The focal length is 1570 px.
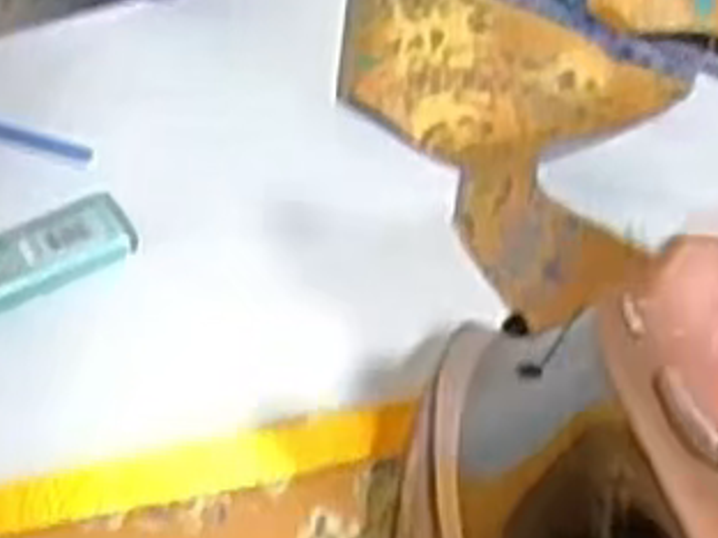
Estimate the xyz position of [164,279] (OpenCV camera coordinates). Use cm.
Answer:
(-5.6, 0.3, 45.2)

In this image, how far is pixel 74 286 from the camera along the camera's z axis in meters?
0.45

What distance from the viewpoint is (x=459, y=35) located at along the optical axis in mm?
512

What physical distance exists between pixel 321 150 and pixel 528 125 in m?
0.07

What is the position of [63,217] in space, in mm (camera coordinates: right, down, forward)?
(-87, -15, 457)

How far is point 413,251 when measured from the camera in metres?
0.46

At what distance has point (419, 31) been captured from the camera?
1.657ft

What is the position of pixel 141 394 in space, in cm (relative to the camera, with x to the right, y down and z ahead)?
(-6.0, 3.5, 43.4)

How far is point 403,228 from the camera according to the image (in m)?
0.47

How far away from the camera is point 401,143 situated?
1.592ft

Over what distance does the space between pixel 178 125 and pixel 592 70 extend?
135 millimetres

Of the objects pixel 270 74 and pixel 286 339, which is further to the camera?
pixel 270 74

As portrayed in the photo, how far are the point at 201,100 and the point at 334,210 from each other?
0.192 ft

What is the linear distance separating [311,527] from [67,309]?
97 millimetres

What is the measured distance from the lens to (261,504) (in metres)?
0.41

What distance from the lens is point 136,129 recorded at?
48.0 cm

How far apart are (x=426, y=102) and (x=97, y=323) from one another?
5.02 inches

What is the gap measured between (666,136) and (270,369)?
0.15 m

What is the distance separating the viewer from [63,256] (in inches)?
17.66
